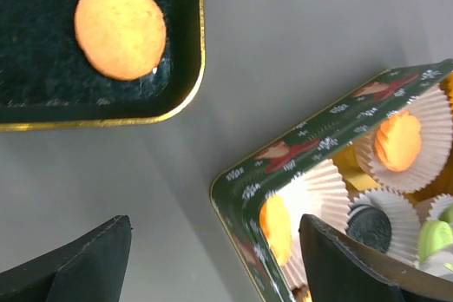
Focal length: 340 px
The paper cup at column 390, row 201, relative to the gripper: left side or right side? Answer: right
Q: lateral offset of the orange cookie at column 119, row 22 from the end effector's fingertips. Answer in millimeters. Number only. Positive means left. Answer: 45
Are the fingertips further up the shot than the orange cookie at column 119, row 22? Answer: no
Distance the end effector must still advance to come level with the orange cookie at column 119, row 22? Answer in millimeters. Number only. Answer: 74
